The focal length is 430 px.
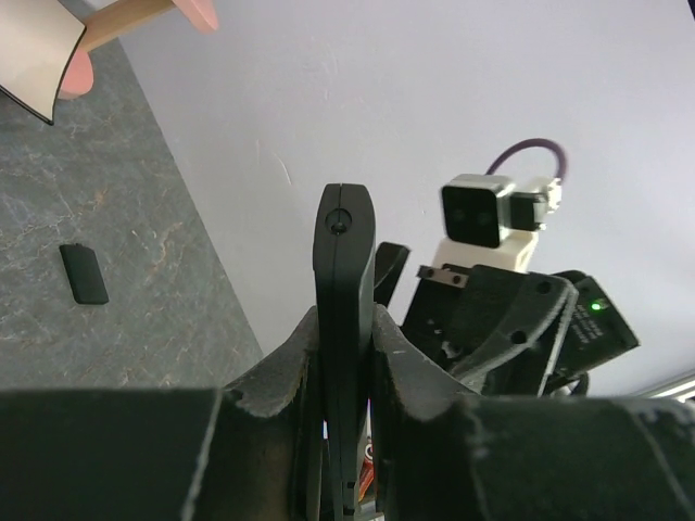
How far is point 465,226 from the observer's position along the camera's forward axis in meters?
0.279

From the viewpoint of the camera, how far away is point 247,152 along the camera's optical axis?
30.04 inches

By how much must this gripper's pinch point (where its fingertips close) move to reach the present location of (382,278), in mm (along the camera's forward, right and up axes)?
(121, 20, 9)

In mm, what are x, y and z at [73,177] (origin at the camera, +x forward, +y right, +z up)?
(441, -294, 88)

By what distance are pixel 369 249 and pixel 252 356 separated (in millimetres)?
668

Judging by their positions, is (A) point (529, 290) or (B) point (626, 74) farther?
(B) point (626, 74)

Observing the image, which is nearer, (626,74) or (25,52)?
(25,52)

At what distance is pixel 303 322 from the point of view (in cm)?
13.0

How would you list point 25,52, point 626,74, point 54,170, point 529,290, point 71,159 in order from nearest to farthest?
1. point 529,290
2. point 25,52
3. point 54,170
4. point 71,159
5. point 626,74

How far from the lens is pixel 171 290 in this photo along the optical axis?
0.540 m

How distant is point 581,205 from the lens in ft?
2.514

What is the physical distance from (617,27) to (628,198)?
29.3cm

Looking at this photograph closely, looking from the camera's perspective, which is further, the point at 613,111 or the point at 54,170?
the point at 613,111

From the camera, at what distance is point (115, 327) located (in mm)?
409

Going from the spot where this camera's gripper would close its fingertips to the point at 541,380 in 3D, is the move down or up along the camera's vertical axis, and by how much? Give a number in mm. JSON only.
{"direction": "down", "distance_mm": 39}

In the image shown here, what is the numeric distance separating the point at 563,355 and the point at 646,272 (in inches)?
25.20

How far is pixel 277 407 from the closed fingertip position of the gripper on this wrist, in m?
0.081

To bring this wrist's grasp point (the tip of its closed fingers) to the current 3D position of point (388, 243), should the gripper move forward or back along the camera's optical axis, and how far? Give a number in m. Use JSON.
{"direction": "forward", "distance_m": 0.137}

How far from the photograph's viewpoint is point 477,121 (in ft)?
2.470

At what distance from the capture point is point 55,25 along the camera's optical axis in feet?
1.425

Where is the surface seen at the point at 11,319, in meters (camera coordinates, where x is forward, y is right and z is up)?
(0.303, -0.247, -0.042)

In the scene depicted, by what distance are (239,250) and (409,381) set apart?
72.9 centimetres

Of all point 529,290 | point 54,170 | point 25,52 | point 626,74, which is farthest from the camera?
point 626,74

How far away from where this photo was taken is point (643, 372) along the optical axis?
802mm

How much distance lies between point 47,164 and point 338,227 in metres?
0.438

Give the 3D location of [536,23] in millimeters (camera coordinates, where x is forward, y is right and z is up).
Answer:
(727, 315, 411)

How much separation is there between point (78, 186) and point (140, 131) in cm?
24.2
